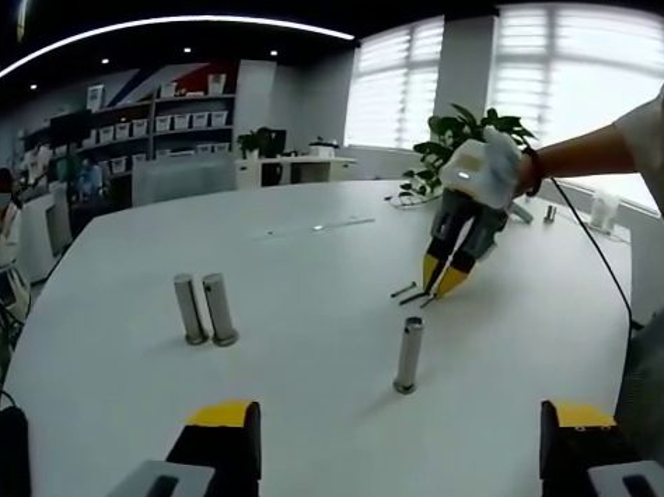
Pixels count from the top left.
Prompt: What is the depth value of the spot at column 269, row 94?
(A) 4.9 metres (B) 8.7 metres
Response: A

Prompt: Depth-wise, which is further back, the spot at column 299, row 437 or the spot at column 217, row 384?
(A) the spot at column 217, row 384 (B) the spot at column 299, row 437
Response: A

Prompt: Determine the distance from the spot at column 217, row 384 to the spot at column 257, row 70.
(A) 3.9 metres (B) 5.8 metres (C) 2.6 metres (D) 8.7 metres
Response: B

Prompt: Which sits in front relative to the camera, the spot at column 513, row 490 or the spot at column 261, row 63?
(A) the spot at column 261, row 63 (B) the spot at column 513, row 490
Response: B

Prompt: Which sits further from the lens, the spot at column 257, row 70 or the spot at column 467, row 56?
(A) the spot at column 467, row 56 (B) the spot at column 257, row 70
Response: B

